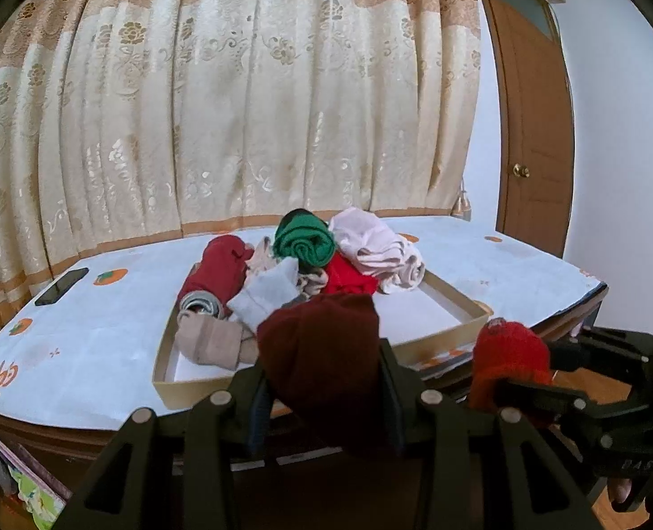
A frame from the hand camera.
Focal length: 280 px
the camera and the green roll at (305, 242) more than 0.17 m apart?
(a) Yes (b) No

(a) Yes

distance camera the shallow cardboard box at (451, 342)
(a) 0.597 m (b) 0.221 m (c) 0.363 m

(b) 0.221 m

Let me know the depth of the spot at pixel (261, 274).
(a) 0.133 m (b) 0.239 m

(b) 0.239 m

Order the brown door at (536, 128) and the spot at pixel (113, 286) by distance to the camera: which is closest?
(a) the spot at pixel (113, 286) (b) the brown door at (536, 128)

(a) the spot at pixel (113, 286)

